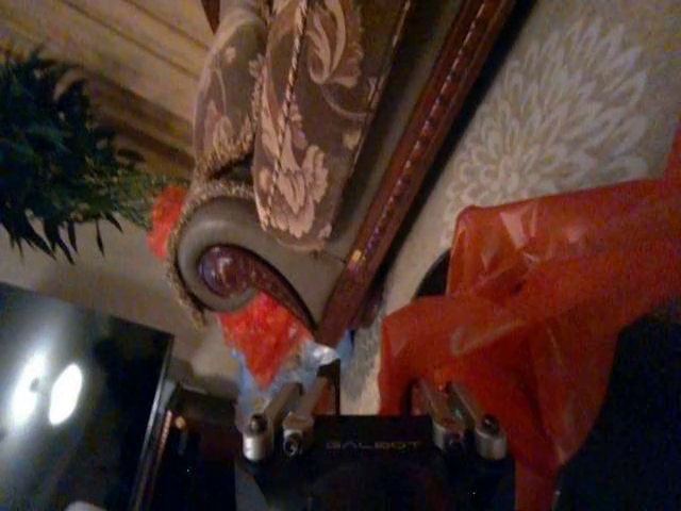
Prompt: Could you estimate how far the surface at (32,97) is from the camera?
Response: 1.64 meters

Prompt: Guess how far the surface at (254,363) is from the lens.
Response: 1.29 meters

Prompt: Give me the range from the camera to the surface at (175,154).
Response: 2.44 meters

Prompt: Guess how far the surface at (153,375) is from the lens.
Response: 2.08 meters

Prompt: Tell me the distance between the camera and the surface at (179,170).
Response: 2.49 meters

